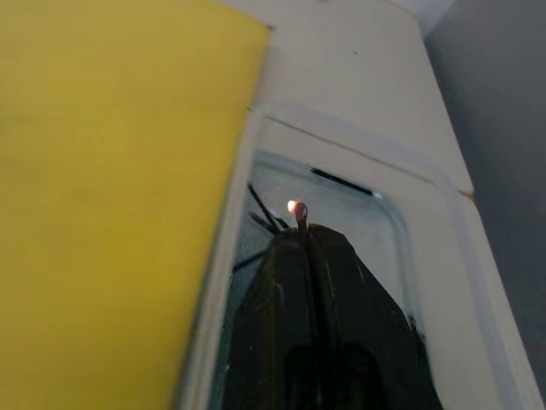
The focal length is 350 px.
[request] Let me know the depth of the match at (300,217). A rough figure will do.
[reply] 0.11 metres
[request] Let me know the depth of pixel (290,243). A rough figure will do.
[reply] 0.08 metres
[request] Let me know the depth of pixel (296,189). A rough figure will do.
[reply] 0.23 metres
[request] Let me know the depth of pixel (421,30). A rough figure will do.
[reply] 0.57 metres
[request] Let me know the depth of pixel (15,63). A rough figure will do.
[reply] 0.20 metres
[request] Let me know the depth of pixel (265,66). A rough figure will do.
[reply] 0.32 metres
